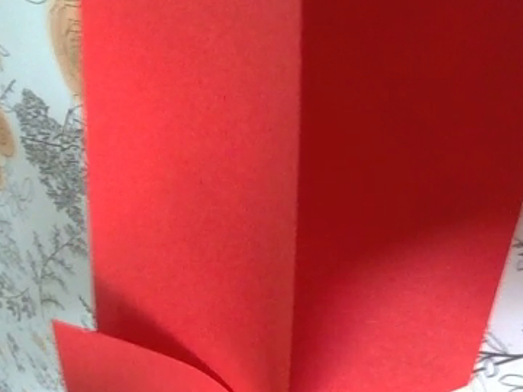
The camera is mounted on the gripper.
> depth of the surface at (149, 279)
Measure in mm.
136
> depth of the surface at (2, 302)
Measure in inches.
15.8
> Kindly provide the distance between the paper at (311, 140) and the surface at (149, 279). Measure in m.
0.059
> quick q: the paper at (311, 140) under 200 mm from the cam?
yep
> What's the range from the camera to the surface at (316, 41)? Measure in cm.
9.5
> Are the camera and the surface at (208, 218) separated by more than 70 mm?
yep
